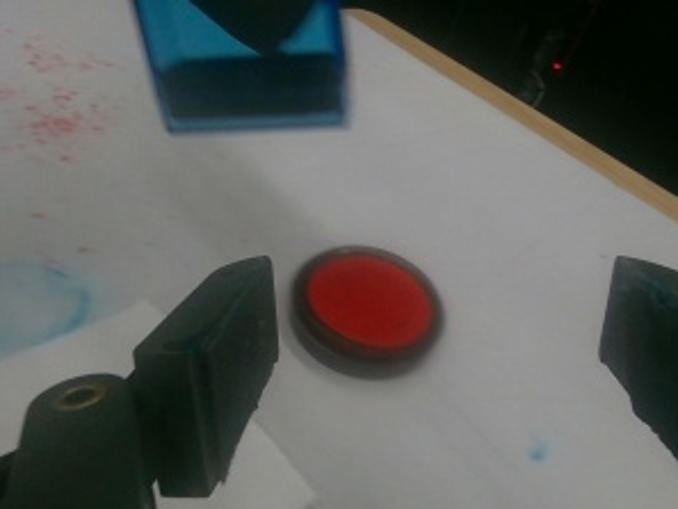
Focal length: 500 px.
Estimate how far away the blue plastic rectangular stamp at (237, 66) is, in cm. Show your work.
Physical size ~ 4.7 cm
Edges: (151, 66), (343, 66)
Size in pixels = 343 - 151 = 192 px
Distance from the camera = focal length * physical size / size in pixels = 500 * 4.7 / 192 = 12.2 cm
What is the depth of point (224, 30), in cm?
11.4
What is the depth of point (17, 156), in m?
0.239
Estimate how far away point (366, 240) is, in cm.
26.5
